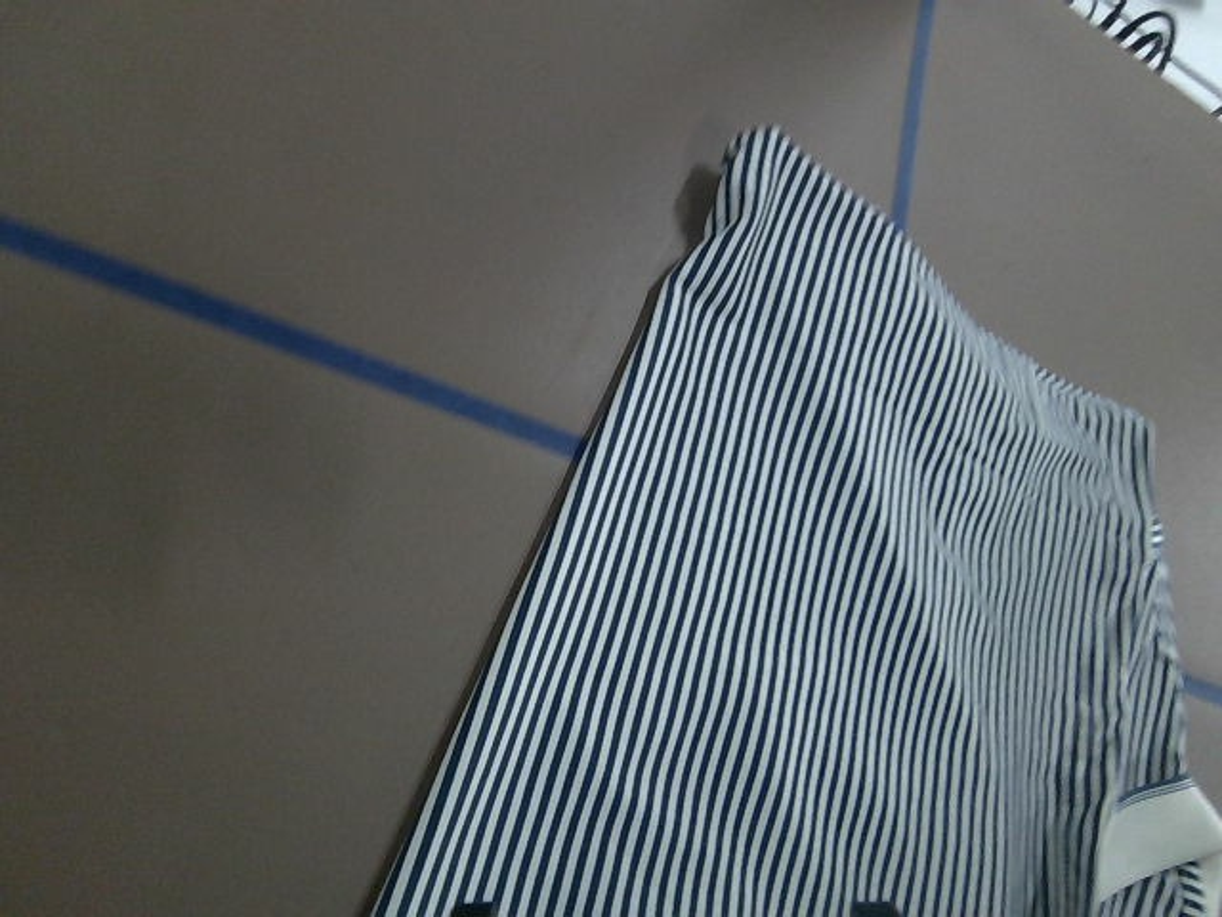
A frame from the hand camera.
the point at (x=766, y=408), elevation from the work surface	0.0 in
